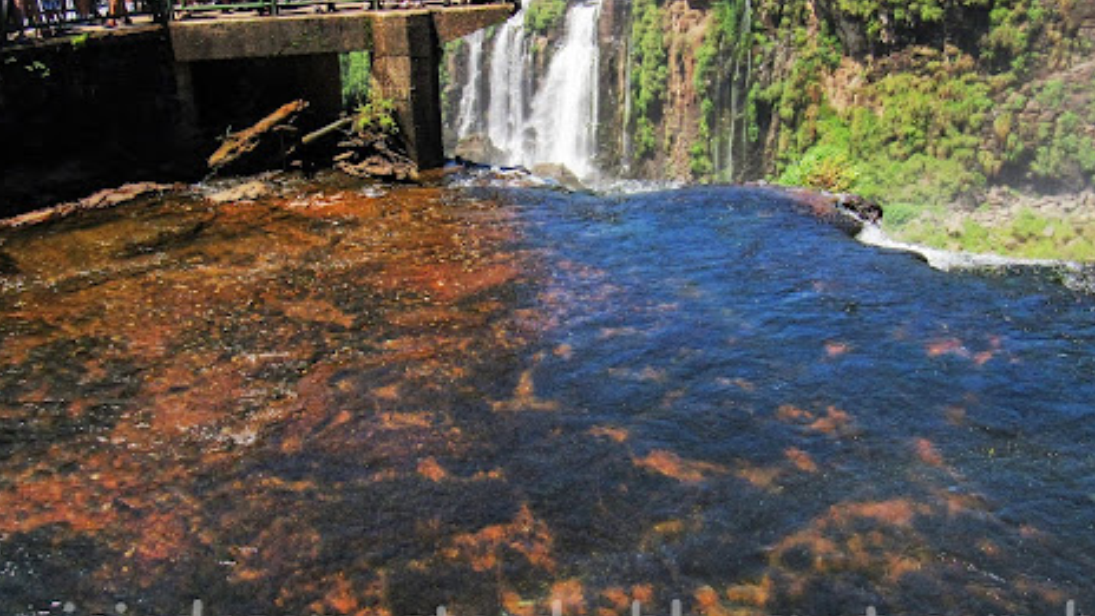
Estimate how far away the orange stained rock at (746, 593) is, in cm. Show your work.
Opposite edges: (725, 593), (772, 593)
Actual size ≈ 24.4 cm
Apparent size = 772 - 725 = 47 px
Focal length ≈ 1070 px
Distance from the camera = focal length * actual size / apparent size = 1070 * 24.4 / 47 = 555.5 cm
